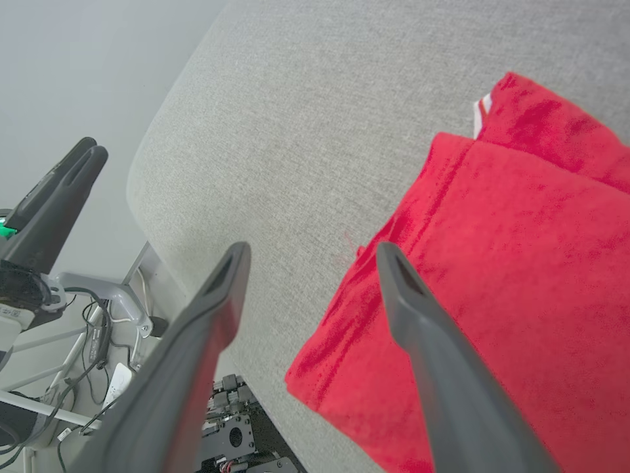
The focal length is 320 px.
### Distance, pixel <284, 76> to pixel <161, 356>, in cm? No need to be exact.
Roughly 30 centimeters in a straight line.

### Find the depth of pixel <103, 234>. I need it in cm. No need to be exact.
About 83 centimeters from the camera.

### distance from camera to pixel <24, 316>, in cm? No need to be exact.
I'd say 19 centimeters.

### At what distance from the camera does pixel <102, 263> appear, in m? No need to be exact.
Somewhere near 0.87 meters.

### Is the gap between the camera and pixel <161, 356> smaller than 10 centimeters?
Yes

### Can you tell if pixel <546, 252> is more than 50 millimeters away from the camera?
Yes

